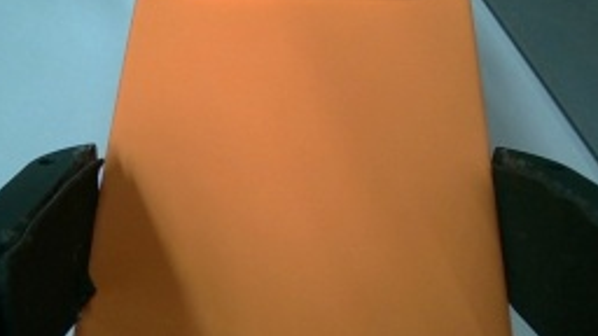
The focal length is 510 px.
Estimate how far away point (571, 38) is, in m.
0.172
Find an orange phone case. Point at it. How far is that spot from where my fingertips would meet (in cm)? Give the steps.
Where the fingertips would meet: pixel (280, 164), depth ≈ 11.2 cm
Orange phone case: pixel (297, 262), depth ≈ 7.9 cm
Ahead = object depth − fingertip depth = 7.9 − 11.2 = -3.3 cm
Right of the fingertips ≈ 0.0 cm
Down from the fingertips ≈ 1.3 cm
Straight-line distance = √(ahead² + right² + down²) = √((-3.3)² + 0.0² + 1.3²) = 3.5 cm
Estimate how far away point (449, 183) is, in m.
0.082
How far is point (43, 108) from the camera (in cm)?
19.1
